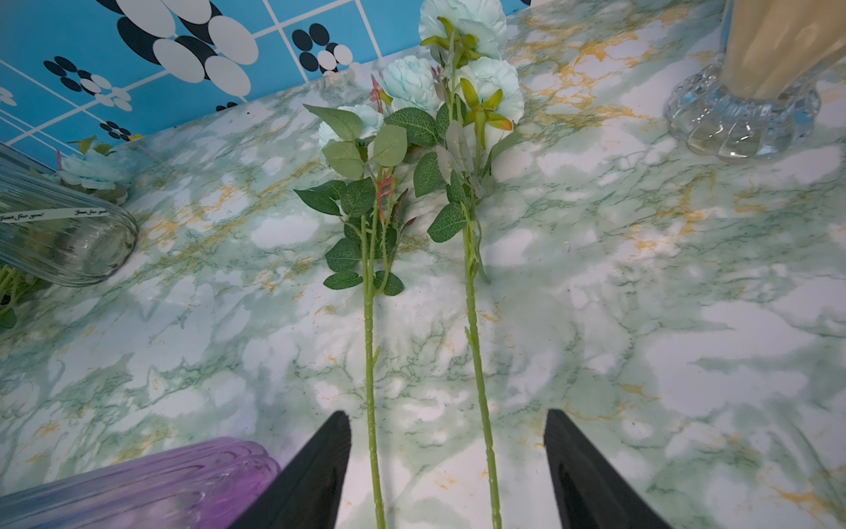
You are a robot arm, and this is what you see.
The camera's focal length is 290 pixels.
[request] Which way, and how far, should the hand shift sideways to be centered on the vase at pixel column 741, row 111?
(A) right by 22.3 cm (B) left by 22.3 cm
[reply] A
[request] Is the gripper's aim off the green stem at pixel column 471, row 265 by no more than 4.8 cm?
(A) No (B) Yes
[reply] B
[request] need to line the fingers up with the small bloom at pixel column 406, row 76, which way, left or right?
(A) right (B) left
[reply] B
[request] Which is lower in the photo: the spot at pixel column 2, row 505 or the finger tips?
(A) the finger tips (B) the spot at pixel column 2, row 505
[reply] B
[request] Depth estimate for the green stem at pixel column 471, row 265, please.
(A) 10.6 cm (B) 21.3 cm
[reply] B
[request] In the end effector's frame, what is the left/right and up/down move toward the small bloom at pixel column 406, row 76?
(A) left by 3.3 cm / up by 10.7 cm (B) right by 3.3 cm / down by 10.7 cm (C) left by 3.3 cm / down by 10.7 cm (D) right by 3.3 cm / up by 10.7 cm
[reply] A
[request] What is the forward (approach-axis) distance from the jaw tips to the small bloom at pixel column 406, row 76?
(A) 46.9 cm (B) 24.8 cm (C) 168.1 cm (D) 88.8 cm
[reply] B
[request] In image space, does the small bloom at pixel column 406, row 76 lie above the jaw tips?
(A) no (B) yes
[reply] B
